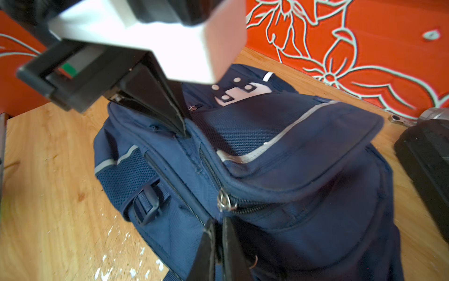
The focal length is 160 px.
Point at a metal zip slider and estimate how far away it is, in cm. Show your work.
Pixel: (223, 201)
Edge pixels: (217, 196), (231, 210)
Size in the image = sqrt((231 - 217)**2 + (210 - 196)**2) = 20 px
Real size ~ 1.2 cm
Distance from the camera = focal length * real size / size in the image = 160 * 1.2 / 20 = 9.6 cm
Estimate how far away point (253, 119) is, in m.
0.165
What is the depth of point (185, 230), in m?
0.146
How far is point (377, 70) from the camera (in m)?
0.365
